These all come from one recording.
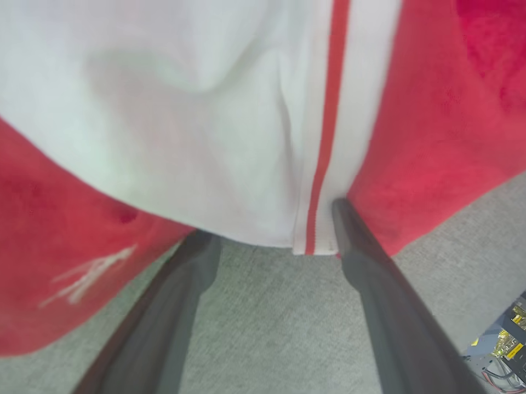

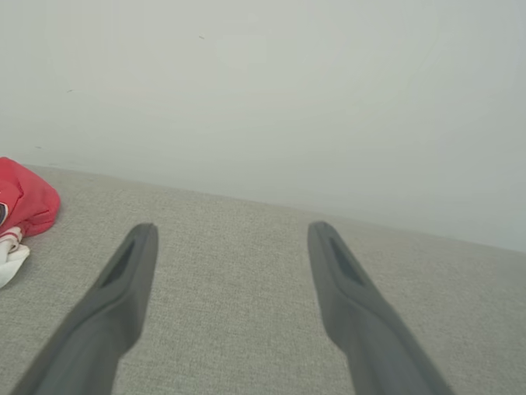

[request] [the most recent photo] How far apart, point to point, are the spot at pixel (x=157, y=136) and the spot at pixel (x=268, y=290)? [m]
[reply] I'd say 0.421 m.
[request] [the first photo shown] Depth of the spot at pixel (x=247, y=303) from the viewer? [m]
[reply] 0.103 m from the camera.
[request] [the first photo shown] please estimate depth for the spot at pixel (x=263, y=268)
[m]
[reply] Roughly 0.098 m.
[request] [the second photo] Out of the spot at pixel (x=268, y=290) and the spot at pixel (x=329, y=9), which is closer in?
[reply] Closer: the spot at pixel (x=268, y=290)
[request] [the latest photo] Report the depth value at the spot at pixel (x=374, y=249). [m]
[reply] I'd say 0.424 m.
